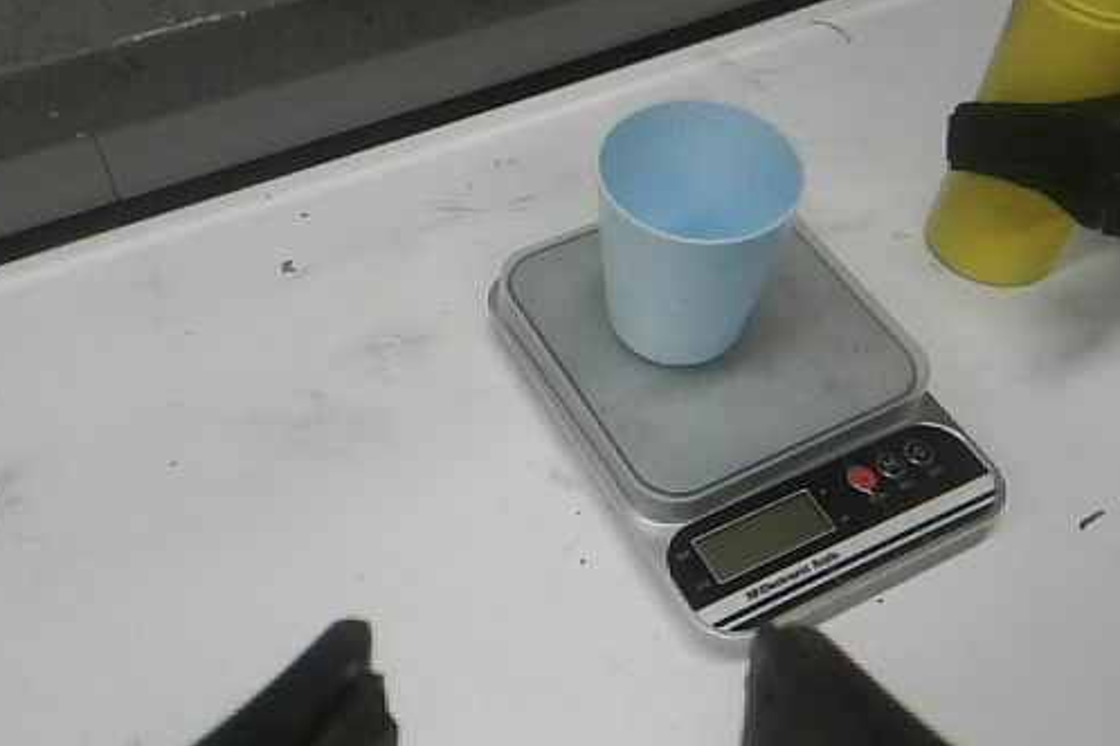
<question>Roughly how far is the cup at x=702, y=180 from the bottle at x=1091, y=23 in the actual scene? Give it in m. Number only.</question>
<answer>0.153</answer>
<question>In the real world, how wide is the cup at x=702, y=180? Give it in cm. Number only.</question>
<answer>6.6</answer>
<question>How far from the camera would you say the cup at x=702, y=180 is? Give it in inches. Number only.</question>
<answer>17.0</answer>
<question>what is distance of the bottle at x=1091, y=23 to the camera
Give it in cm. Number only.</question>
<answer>41.4</answer>
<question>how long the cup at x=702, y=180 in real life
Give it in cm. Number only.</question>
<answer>9.9</answer>
